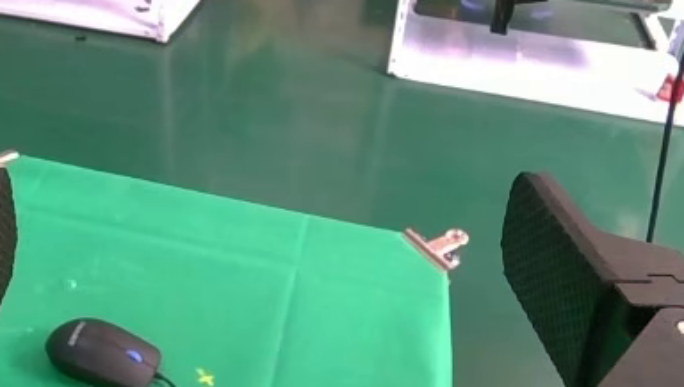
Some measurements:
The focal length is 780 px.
between point (232, 213) and the mouse at (104, 354) which is further from camera
Use a full sentence.
Answer:
From the camera's viewpoint, the farther of point (232, 213) and the mouse at (104, 354) is point (232, 213).
How far from the camera would you say point (636, 113) is? Report lengths in cm. Round it. Use a full sentence.
Answer:
The estimated depth of point (636, 113) from the camera is 251 cm.
How far from the camera would you say point (524, 104) is? Report lengths in cm. Round it. Tell me briefly.
Answer:
Measured from the camera, point (524, 104) is 252 cm away.
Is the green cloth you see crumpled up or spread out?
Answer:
Spread out.
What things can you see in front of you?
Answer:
A black mouse, green cloth, metal clips, black gripper fingers, a green floor and whitish metal frames.
the depth at point (227, 382)? Report lengths in cm. Round it. Tell me briefly.
Answer:
The distance between the lens and point (227, 382) is 69 cm.
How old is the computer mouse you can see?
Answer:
Can't tell from the photo.
